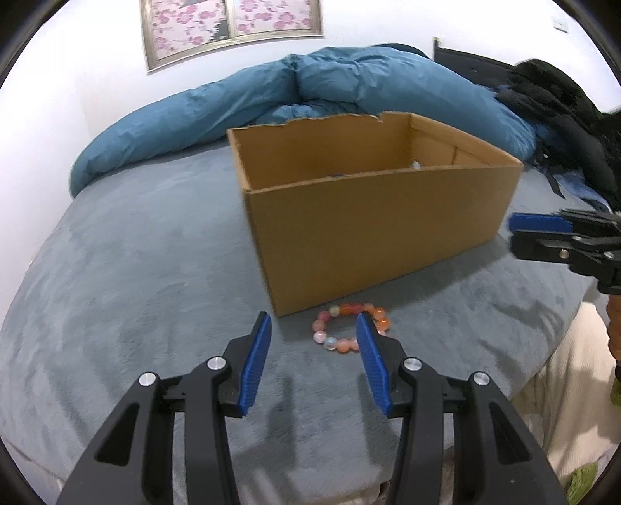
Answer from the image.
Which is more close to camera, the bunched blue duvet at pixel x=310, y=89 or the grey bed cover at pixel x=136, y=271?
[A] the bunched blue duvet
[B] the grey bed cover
B

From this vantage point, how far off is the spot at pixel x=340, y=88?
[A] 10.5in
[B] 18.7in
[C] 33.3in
B

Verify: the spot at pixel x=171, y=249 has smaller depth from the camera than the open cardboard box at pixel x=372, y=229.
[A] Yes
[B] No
B

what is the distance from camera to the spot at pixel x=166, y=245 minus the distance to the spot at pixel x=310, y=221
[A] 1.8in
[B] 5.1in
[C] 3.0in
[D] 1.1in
B

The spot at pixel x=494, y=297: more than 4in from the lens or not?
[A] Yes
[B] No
A

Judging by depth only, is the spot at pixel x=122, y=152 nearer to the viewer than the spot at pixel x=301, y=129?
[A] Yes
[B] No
B

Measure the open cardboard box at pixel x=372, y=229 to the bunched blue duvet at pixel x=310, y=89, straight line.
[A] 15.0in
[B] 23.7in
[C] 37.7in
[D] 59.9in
B

